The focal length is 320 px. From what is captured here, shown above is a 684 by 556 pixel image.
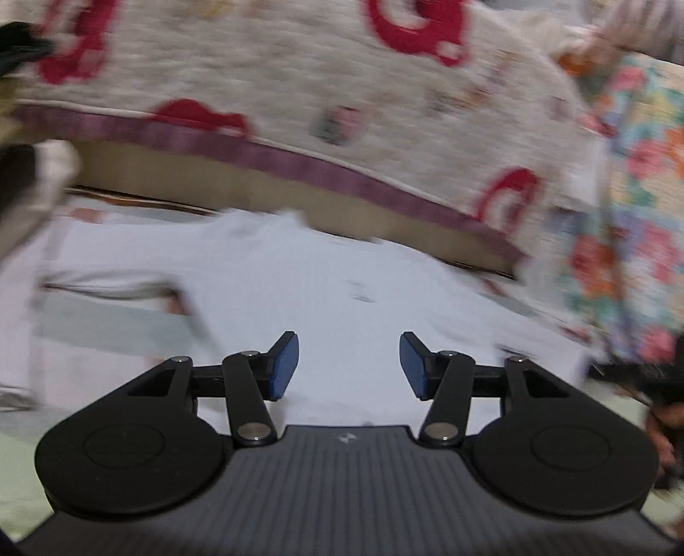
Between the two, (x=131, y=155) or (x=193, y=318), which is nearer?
(x=193, y=318)

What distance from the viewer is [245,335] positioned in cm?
28.7

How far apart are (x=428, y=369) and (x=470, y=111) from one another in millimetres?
568

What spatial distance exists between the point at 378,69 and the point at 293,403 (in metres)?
0.49

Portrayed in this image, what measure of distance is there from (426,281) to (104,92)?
0.62 m

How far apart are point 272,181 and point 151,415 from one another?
49.1 cm

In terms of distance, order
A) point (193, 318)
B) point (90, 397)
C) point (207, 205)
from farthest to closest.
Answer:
point (207, 205)
point (193, 318)
point (90, 397)

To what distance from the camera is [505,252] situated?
0.72m

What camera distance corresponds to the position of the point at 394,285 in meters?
0.49

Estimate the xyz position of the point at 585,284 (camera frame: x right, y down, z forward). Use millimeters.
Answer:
(642, 52, 669)

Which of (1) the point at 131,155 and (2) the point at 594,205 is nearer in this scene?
(1) the point at 131,155

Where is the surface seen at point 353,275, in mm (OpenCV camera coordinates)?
(13, 15, 470)

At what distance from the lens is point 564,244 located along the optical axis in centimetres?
67.7

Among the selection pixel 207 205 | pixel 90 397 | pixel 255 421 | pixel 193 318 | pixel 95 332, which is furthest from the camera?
pixel 207 205

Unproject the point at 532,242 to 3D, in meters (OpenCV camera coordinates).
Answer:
(0.482, -0.058, 0.716)

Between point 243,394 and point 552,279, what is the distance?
2.759ft

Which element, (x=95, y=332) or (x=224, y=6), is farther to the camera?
(x=224, y=6)

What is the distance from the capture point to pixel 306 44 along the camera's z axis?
39.9 centimetres

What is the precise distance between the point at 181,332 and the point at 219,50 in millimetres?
397

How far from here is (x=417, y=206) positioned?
59.6 cm

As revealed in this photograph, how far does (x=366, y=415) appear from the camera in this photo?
0.26 metres

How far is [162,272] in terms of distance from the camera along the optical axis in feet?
1.02

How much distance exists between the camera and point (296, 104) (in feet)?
1.47
